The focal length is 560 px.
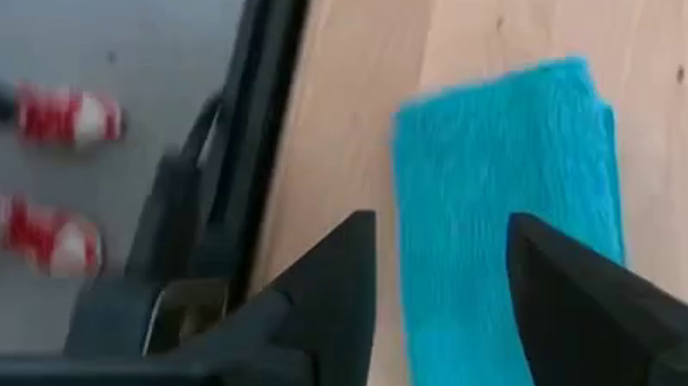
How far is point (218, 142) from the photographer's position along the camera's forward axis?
0.753ft

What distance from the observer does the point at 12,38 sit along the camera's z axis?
118.9 centimetres

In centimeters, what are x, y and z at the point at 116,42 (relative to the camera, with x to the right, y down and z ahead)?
(-44.8, -30.1, 114.1)

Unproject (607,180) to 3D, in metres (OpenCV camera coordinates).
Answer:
(0.078, -0.004, 0.159)

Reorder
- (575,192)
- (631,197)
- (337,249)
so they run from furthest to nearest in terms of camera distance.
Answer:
(631,197) > (575,192) > (337,249)

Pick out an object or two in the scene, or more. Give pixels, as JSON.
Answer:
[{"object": "folded blue towel", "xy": [497, 245]}]

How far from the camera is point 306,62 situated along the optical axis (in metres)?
0.228

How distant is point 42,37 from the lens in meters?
1.177

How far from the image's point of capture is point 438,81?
0.702 feet

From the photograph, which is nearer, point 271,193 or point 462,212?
point 462,212

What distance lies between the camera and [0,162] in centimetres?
115.0

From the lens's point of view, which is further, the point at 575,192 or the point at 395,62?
the point at 395,62

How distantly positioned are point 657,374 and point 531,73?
0.411 ft

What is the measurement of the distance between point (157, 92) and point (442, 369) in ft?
3.418

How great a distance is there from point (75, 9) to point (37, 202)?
0.392 meters

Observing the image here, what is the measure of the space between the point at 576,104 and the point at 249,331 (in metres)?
0.131

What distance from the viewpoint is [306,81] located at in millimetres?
227

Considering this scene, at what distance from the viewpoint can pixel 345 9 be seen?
226 mm
